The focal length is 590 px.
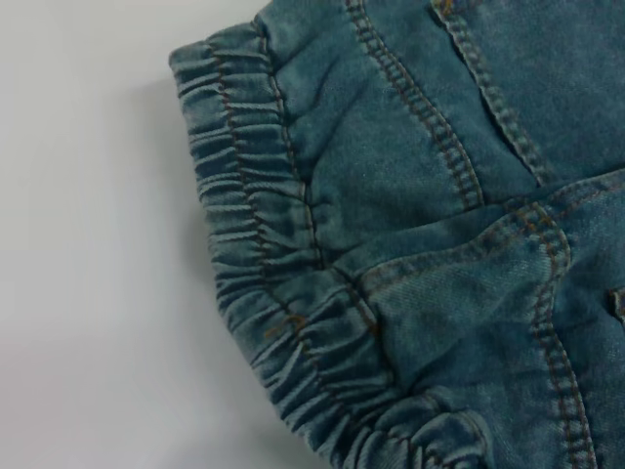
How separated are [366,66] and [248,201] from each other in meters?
0.086

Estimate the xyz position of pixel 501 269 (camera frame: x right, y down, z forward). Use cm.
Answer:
(7.7, 1.3, 23.5)

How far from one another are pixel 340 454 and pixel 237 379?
0.157 ft

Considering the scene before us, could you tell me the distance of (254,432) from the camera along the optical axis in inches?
8.86

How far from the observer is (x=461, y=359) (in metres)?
0.231

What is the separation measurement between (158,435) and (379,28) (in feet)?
0.670

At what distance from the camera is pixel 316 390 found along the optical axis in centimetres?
22.1

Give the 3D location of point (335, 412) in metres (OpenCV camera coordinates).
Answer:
(0.011, 0.065, 0.221)

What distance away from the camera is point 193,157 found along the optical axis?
255mm

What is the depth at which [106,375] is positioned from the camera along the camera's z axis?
9.14 inches

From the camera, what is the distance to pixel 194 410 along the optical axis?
0.228 m

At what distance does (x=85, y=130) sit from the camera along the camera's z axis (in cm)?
27.3

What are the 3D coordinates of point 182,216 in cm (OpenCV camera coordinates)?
(-5.4, -0.9, 25.8)

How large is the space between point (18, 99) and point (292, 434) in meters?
0.196

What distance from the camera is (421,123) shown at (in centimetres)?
26.7

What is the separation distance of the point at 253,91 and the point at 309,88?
25 millimetres

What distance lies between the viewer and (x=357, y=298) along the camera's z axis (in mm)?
233

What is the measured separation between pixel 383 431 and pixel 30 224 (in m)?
0.168
